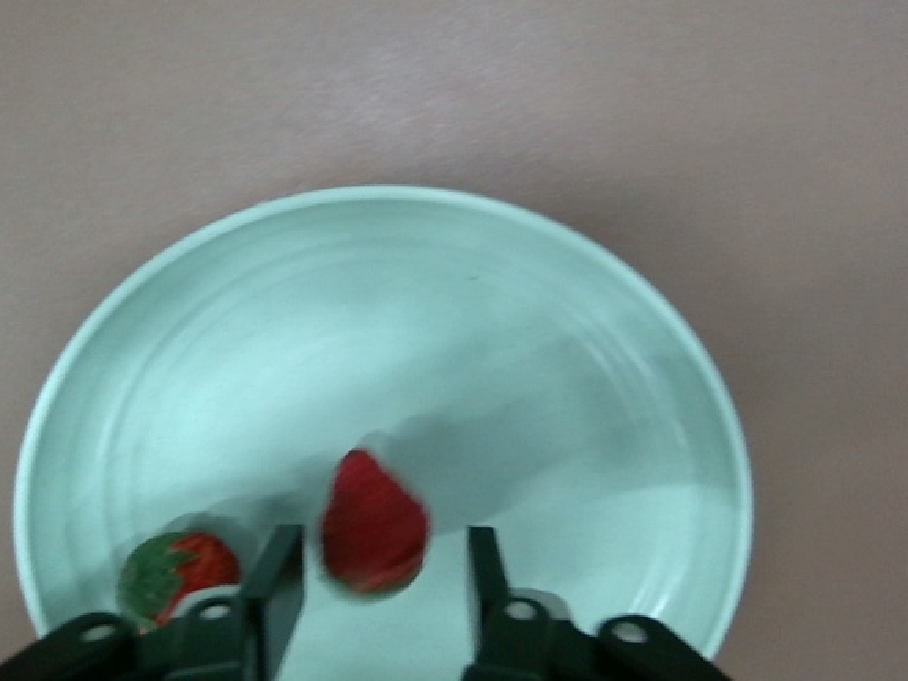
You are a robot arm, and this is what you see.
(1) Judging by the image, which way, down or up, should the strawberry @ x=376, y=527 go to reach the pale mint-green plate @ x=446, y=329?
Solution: up
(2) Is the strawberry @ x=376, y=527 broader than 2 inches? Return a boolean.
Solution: false
